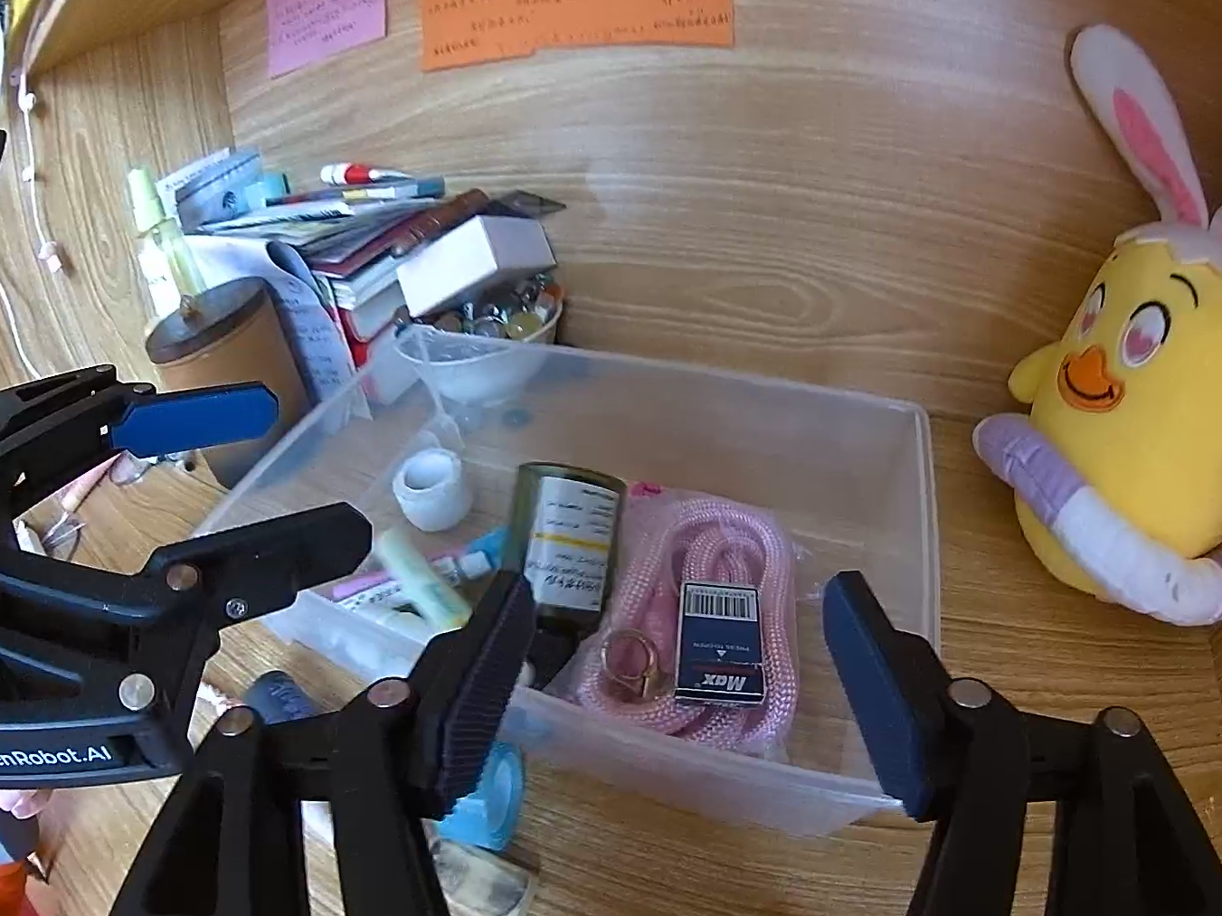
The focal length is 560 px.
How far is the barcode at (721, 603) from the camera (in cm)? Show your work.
True size ≈ 2.4 cm
Edges: (684, 601), (754, 606)
Size in the image = sqrt((754 - 684)^2 + (606 - 601)^2) = 70 px
Distance = focal length * true size / size in the image = 560 * 2.4 / 70 = 19.2 cm
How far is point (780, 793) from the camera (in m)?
0.128
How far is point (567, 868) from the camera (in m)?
0.147
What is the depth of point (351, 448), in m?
0.239
